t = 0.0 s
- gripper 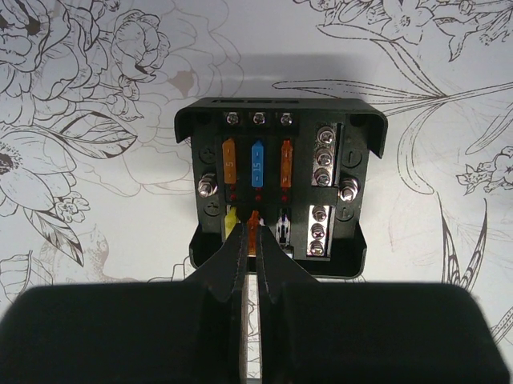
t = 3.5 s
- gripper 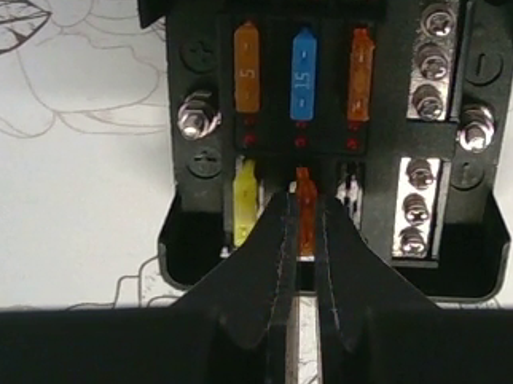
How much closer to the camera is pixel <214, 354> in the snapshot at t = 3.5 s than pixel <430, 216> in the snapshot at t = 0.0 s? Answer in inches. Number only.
5.4

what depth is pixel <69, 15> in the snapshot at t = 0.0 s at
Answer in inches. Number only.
5.9

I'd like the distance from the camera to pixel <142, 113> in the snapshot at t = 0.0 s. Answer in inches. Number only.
6.5

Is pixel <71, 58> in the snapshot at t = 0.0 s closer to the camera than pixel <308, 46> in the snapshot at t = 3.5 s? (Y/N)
N

